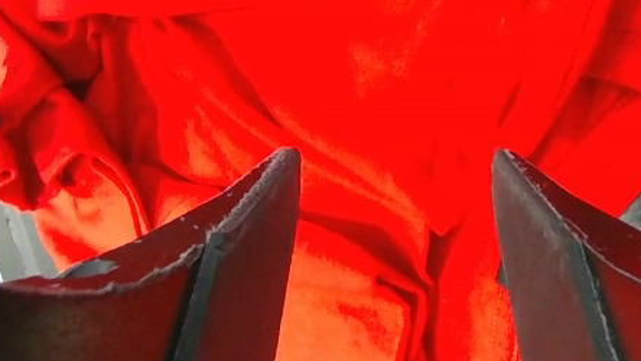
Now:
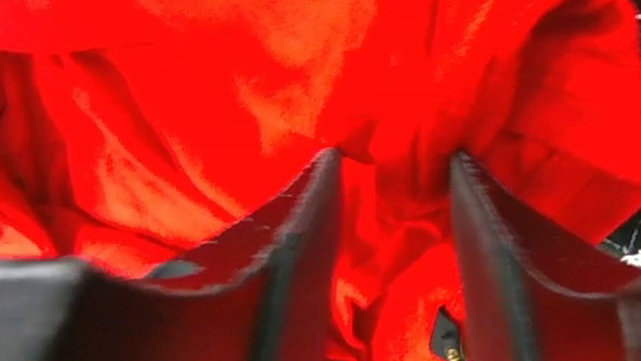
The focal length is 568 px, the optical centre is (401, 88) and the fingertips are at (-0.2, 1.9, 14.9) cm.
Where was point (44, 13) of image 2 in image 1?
out of view
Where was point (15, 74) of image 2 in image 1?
[112, 41]
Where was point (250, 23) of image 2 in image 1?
out of view
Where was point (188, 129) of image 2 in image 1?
[281, 81]
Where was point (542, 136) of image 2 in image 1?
[620, 74]
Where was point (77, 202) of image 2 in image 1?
[161, 158]
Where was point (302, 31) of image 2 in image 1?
out of view
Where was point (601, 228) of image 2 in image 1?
out of view
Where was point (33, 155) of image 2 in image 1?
[121, 117]
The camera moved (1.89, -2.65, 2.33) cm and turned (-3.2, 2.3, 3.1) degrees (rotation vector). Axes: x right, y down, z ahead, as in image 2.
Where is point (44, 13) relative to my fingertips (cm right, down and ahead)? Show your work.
Same point in image 1: out of view, so can't triangulate
Depth by eye ≈ 22.2 cm
Right of the camera ≈ -14.2 cm
Down from the camera ≈ -3.0 cm
Offset = (right, down, depth) − fingertips = (-14.2, -3.0, 22.2) − (-0.2, 1.9, 14.9) = (-14.0, -4.9, 7.3) cm
If I closed now, would that point be between the fingertips? no
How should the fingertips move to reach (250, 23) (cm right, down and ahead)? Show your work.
Same point in image 1: out of view, so can't triangulate
Depth by eye ≈ 17.3 cm
Right of the camera = (x − centre x) × depth / focal length = (250 − 401) × 17.3 / 568 = -4.6 cm
Down from the camera = (y − centre y) × depth / focal length = (23 − 88) × 17.3 / 568 = -2.0 cm
Offset = (right, down, depth) − fingertips = (-4.6, -2.0, 17.3) − (-0.2, 1.9, 14.9) = (-4.4, -3.9, 2.4) cm
If I closed now, would that point be between the fingertips? no
